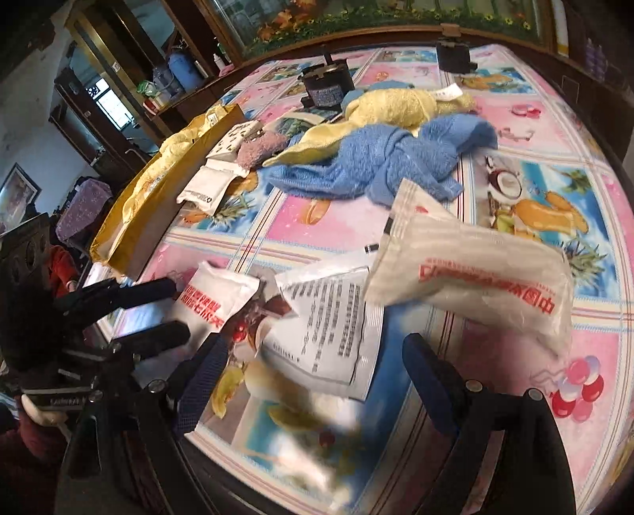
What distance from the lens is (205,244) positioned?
20.8 cm

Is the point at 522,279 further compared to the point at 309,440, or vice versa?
the point at 309,440

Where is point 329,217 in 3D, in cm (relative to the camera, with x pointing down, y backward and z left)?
(-3.7, -17.3, -1.1)

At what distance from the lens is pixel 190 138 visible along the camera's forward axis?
1.048ft

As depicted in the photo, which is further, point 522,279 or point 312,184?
point 312,184

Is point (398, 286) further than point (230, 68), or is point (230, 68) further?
point (230, 68)

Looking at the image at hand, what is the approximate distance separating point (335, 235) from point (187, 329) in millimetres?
114

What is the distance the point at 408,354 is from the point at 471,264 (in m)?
0.050

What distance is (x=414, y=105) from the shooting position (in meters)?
0.146

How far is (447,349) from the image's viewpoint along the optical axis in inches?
4.15

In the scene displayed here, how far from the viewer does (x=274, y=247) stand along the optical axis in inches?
6.95

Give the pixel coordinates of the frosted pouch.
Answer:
[475,285]

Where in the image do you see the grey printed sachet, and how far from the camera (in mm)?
(333, 317), 127 mm

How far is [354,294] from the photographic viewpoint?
130 mm

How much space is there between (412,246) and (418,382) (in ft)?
0.198

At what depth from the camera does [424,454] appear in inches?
3.27

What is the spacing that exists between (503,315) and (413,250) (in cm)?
5.8

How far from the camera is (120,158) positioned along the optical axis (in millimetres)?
2419

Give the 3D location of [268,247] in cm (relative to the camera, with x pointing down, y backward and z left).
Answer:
(-1.6, -17.9, 3.4)
